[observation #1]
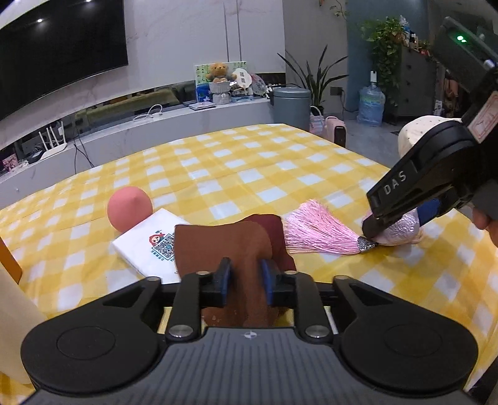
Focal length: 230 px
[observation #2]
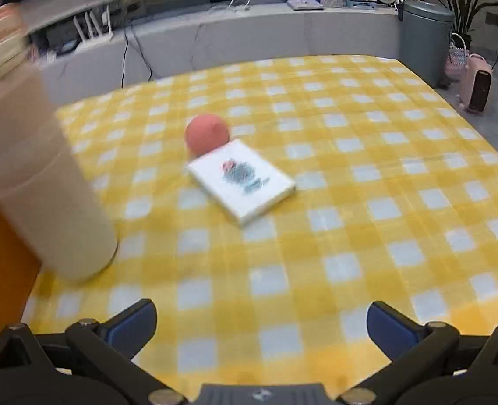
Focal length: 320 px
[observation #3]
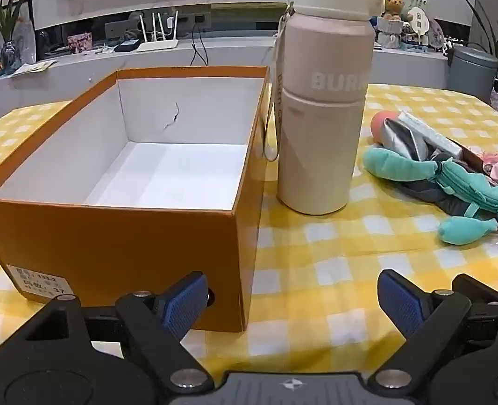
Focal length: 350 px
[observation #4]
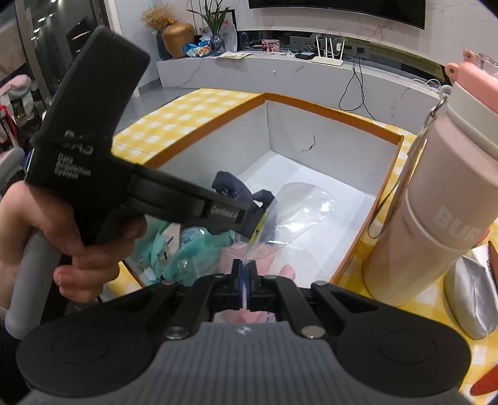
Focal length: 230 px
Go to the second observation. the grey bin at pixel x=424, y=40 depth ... 111.9 cm
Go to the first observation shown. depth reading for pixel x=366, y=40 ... 154.9 cm
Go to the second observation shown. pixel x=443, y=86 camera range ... 125.3 cm
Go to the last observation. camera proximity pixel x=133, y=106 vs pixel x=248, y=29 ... pixel x=248, y=29
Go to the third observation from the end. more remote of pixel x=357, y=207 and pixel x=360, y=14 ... pixel x=360, y=14
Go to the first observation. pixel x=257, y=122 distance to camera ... 141.6 cm
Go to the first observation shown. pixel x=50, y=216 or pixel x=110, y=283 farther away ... pixel x=50, y=216
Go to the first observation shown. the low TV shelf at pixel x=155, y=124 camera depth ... 115.3 cm
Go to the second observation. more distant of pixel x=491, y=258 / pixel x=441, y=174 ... pixel x=441, y=174
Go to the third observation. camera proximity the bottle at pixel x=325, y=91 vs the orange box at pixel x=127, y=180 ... the bottle
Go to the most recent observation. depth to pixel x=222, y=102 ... 56.1 cm
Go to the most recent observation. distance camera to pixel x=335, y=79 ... 112.8 cm
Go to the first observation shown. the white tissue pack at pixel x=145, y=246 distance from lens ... 18.1 cm
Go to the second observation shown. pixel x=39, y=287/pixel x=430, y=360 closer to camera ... pixel x=430, y=360
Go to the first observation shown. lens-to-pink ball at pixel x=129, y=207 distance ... 20.5 cm
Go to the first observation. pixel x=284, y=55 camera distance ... 147.7 cm
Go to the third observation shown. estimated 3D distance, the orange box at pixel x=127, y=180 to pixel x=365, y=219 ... 26.9 cm
